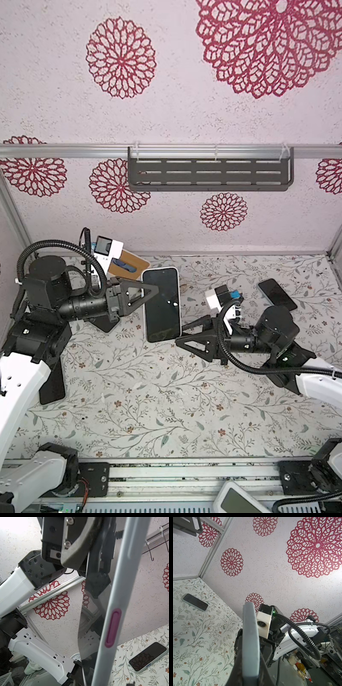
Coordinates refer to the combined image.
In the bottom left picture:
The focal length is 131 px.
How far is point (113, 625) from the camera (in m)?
0.077
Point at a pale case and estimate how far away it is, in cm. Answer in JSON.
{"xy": [118, 587], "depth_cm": 7.2}
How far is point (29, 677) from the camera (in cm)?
87.8
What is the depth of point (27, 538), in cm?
57.3
